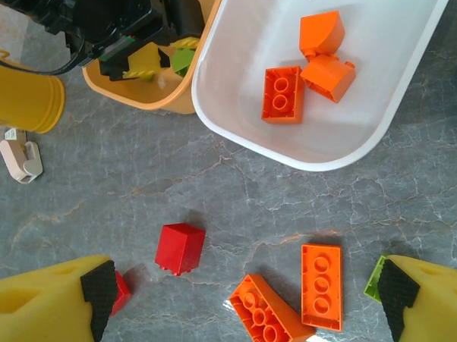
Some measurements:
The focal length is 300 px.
which way does the red brick at pixel 180,248 move in the image to get to the white tub at pixel 250,114, up or down?
Up.
Versus the white tub at pixel 250,114, is the red brick at pixel 180,248 further right or further left in the image?
Left.
